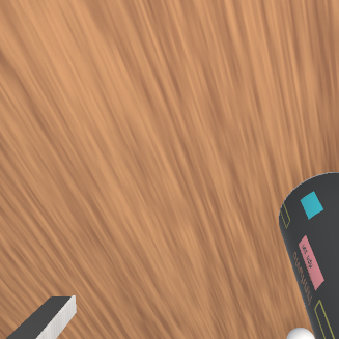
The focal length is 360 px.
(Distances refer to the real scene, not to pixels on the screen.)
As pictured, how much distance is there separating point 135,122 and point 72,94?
3.5cm

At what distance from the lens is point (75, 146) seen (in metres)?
0.217

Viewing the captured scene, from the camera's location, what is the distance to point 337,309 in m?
0.144

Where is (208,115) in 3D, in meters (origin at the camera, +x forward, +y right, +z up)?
(0.202, 0.023, 0.031)

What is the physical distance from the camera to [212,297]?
277 mm

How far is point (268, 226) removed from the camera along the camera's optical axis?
0.788 feet

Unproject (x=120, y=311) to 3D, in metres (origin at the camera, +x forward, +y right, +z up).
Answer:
(0.288, -0.036, -0.110)

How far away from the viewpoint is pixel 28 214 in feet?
0.799

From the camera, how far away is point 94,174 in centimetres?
22.6

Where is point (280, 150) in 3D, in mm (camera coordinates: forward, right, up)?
(210, 67, 12)

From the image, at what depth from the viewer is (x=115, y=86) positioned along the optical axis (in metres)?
0.198

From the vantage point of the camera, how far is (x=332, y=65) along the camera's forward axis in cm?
18.3

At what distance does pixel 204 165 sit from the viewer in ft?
0.718
